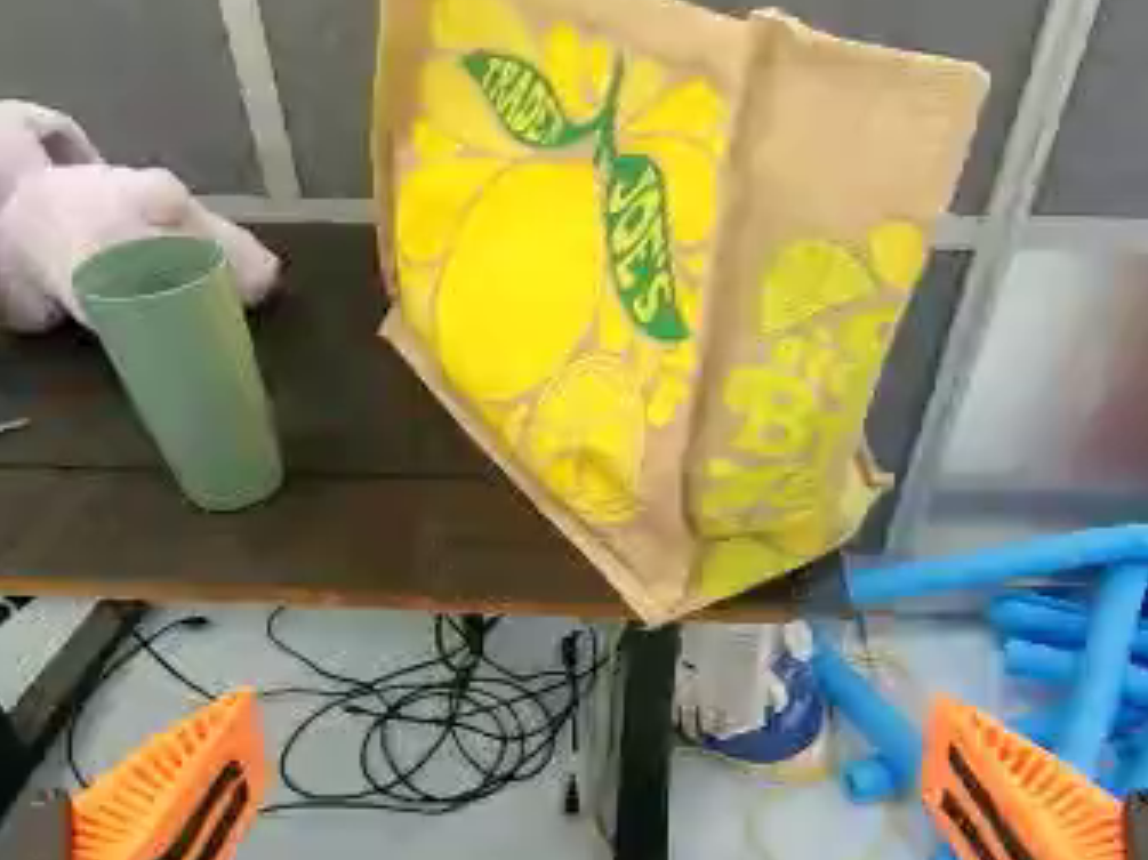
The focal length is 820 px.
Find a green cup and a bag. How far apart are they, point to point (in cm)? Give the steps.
Green cup: pixel (142, 306), depth ≈ 45.3 cm
Bag: pixel (659, 207), depth ≈ 46.3 cm
Offset in the image plane ≈ 29.5 cm
Depth offset = 46.3 - 45.3 = 1.0 cm
Total distance = sqrt(offset in the image plane^2 + depth offset^2) = sqrt(29.5^2 + 1.0^2) = 29.5 cm
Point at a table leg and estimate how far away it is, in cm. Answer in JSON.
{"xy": [645, 652], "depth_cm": 81.1}
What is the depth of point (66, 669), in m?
1.199
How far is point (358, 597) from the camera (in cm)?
51.5
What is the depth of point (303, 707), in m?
1.198
